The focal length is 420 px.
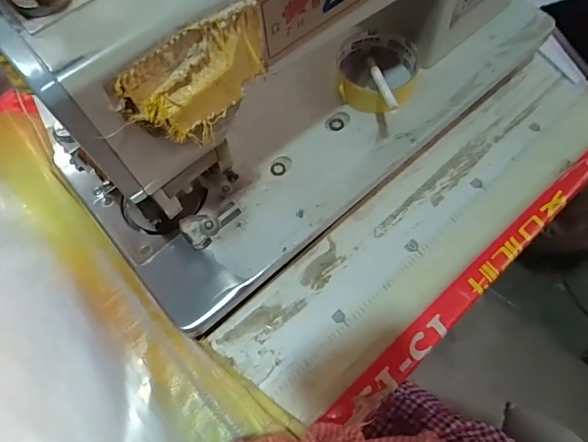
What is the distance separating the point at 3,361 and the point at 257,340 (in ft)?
0.69

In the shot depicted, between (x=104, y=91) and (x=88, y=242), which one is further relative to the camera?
(x=88, y=242)

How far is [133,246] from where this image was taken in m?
0.37

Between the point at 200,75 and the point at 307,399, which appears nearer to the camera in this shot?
the point at 200,75

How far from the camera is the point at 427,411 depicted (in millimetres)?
494

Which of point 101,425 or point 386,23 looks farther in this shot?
point 386,23

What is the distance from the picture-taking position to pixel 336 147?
0.41m

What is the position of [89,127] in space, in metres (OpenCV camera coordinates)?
(-0.104, -0.047, 0.215)

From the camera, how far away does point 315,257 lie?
41.4 centimetres

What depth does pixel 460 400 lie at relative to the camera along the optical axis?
1.10 meters

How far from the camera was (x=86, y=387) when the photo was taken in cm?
34.4

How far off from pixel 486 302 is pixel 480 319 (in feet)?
0.17

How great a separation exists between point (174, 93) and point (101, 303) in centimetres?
22.4

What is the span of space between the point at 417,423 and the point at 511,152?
0.32 m

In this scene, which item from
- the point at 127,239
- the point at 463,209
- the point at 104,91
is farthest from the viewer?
the point at 463,209

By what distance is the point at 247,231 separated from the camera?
37.2 centimetres

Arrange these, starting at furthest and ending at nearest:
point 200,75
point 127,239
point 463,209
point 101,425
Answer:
point 463,209
point 127,239
point 101,425
point 200,75

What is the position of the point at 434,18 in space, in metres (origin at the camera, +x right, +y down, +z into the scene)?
(0.128, -0.185, 0.387)

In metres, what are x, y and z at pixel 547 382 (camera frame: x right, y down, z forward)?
(0.640, 0.408, 1.068)

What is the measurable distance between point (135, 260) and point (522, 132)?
1.384 ft

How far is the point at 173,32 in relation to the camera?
8.19 inches

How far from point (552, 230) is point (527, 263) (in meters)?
0.30

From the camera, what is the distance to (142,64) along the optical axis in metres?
0.21
